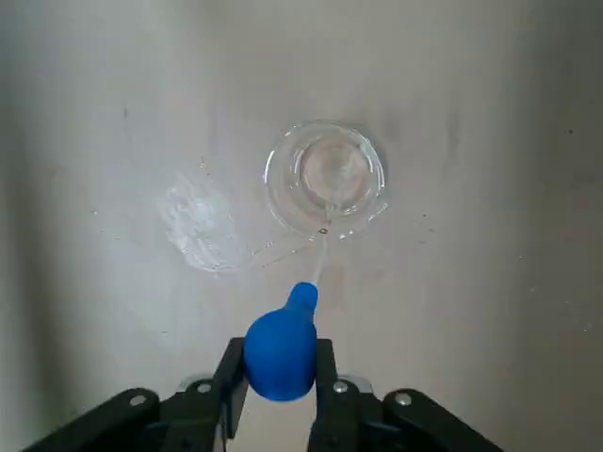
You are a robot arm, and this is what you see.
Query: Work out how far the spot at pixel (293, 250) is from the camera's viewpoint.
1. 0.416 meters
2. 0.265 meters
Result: 1. 0.416 meters
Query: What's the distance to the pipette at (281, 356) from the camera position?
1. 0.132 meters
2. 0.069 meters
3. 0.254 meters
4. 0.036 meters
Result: 1. 0.132 meters
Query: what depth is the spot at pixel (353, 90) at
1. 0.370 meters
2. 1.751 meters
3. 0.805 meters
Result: 1. 0.370 meters
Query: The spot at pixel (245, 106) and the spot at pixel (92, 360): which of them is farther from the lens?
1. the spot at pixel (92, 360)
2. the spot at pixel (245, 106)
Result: 1. the spot at pixel (92, 360)
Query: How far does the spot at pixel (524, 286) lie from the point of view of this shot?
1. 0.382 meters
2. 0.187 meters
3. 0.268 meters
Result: 1. 0.382 meters
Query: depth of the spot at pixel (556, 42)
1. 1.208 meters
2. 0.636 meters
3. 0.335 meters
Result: 3. 0.335 meters
